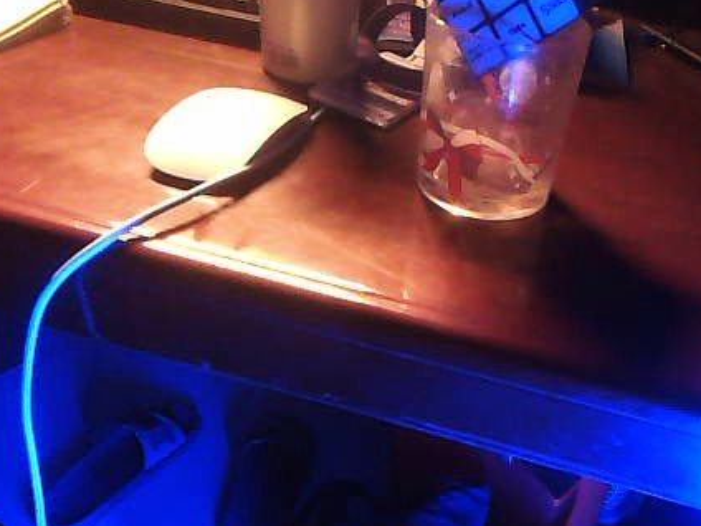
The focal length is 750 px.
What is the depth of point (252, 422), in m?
1.341
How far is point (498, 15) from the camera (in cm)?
33.7
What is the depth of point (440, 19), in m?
0.353
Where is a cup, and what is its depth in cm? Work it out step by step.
Pixel: (495, 123)
Endpoints: (493, 218), (507, 40)
Apparent size = √((507 - 493)² + (218 - 40)²) = 179 px
Actual size ≈ 8.6 cm
Distance from the camera = focal length · actual size / apparent size = 750 · 8.6 / 179 = 36.0 cm
